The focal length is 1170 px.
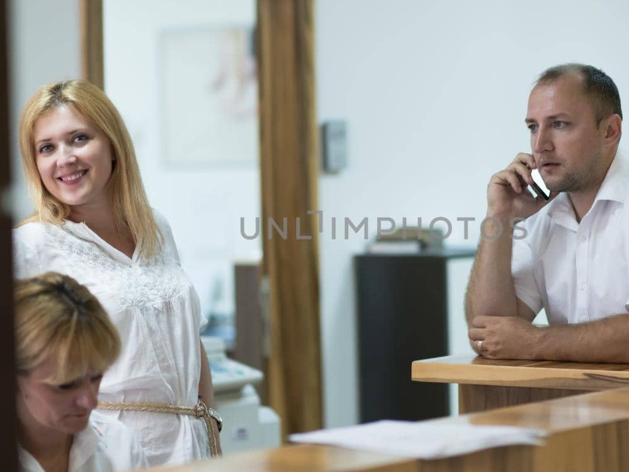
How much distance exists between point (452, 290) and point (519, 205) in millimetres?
1702

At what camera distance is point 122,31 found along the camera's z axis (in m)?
7.54

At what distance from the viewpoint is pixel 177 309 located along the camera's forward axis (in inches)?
91.7

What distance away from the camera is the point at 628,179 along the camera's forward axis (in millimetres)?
2709

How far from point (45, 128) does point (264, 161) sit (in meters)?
2.35

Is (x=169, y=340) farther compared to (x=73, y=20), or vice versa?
(x=73, y=20)

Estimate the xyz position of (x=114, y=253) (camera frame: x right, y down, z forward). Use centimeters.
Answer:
(-39, 3, 232)

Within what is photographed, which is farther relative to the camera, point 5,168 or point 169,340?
point 169,340

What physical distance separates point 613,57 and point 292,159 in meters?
1.97

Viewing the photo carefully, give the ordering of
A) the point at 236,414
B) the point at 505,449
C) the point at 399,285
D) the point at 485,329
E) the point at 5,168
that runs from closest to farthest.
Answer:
the point at 5,168 → the point at 505,449 → the point at 485,329 → the point at 236,414 → the point at 399,285

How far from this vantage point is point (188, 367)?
2325 mm

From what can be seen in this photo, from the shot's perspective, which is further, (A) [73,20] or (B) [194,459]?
(A) [73,20]

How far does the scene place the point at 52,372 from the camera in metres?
1.63

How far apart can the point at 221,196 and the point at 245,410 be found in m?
3.79

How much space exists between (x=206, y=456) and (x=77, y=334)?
719 millimetres

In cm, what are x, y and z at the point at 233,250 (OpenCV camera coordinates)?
(-51, 9, 742)

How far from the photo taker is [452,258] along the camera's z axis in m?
4.53

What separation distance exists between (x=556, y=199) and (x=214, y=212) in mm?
4841

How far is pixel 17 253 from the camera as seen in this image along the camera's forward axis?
7.18 ft

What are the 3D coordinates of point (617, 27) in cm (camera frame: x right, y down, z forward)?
(151, -104, 578)

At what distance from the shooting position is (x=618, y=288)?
267 cm

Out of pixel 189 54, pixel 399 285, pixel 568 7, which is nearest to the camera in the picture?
pixel 399 285

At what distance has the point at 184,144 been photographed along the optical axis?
7.57 m
